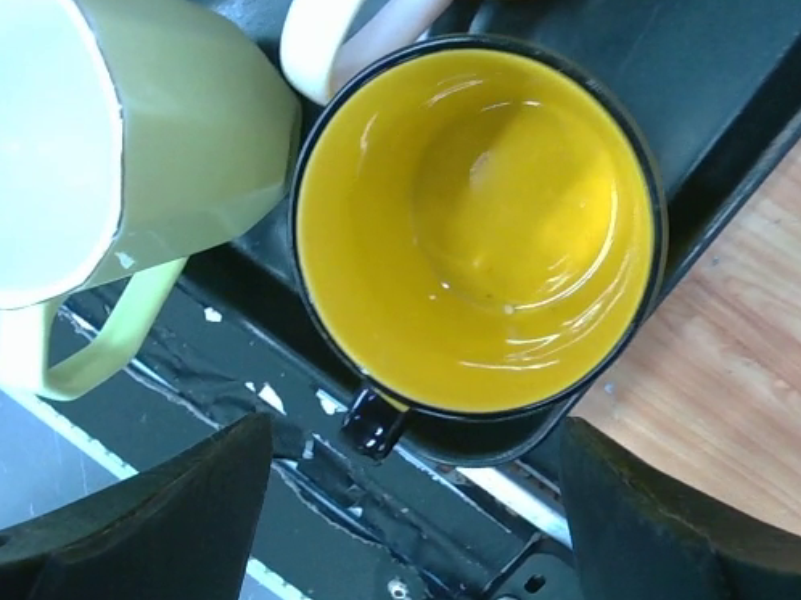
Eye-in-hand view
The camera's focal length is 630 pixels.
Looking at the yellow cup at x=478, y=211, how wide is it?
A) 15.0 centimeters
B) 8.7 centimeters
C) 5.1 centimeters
B)
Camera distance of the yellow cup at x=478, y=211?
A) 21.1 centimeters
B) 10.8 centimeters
A)
